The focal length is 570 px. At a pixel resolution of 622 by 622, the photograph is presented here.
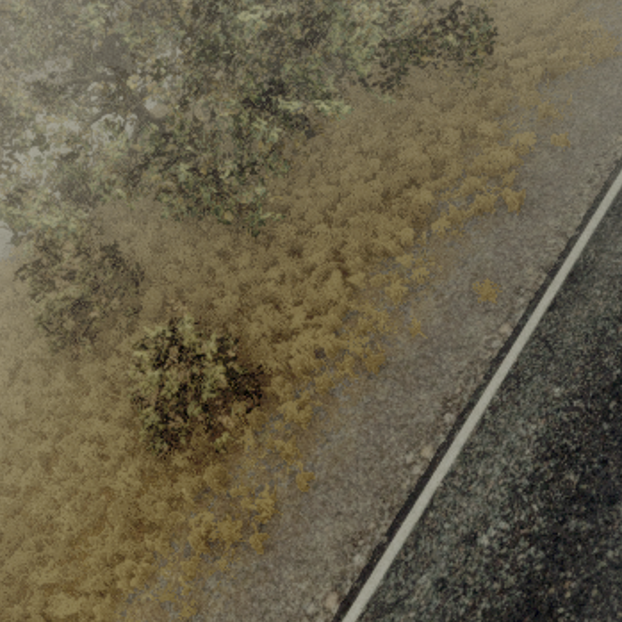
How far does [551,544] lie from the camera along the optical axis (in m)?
9.15

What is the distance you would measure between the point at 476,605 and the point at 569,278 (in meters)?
6.29

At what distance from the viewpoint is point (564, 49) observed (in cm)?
1643

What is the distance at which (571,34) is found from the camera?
17262 millimetres

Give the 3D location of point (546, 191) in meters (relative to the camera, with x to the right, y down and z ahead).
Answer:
(5.17, -2.76, 13.92)

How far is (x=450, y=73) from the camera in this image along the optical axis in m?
14.3

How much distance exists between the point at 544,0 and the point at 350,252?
11.5m

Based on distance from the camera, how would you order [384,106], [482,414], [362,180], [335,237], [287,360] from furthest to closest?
1. [384,106]
2. [362,180]
3. [335,237]
4. [287,360]
5. [482,414]

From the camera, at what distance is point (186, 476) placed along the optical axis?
1132cm

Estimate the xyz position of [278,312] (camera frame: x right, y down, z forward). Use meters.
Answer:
(-0.85, 0.01, 13.92)

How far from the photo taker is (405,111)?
17.6 metres

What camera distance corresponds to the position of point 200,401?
1179 cm

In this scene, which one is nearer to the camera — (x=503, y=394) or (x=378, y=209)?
(x=503, y=394)

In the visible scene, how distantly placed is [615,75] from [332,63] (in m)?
8.82

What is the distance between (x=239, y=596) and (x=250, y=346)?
17.5 ft

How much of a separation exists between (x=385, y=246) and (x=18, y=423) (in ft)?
34.3

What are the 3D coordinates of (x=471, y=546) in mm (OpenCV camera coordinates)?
(2301, 3497, 9413)

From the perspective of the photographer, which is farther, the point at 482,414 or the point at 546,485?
the point at 482,414

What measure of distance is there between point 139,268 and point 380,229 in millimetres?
6530

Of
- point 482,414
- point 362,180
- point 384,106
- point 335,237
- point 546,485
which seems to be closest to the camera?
point 546,485

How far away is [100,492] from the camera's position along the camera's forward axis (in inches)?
479

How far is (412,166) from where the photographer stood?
15.7 metres

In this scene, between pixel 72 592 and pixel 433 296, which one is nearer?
pixel 72 592
